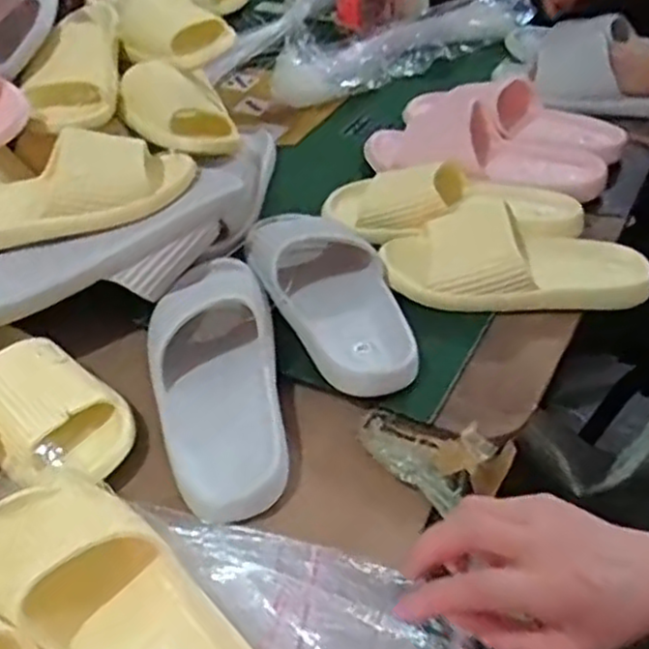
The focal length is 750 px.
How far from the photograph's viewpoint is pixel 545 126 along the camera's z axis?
35.01 inches

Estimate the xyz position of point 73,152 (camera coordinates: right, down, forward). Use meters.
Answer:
(-0.224, -0.153, 0.674)

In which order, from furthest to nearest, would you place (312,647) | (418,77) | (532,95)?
(418,77) > (532,95) > (312,647)

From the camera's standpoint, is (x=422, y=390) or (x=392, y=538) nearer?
(x=392, y=538)

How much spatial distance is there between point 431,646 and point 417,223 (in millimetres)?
404

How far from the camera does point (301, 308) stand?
2.157 feet

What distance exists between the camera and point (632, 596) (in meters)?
0.390

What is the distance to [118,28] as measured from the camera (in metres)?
0.872

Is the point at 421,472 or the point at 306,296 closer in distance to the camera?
the point at 421,472

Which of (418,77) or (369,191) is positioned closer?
(369,191)

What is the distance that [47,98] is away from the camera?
775 millimetres

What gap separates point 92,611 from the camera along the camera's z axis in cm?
45.8

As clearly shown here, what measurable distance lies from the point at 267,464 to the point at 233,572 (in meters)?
0.089

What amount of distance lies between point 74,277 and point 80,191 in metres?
0.082

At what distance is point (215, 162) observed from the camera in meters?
0.776

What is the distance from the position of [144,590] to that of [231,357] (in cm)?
19.9

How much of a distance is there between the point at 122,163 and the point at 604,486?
0.581m

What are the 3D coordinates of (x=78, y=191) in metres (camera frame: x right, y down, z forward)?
(-0.219, -0.119, 0.675)

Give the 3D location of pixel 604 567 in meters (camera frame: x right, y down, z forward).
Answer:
(0.147, 0.128, 0.394)

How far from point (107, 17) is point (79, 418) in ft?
1.748

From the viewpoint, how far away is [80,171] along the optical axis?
0.674m

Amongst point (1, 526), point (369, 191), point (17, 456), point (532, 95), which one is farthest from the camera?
point (532, 95)

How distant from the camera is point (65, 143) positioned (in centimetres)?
68.1
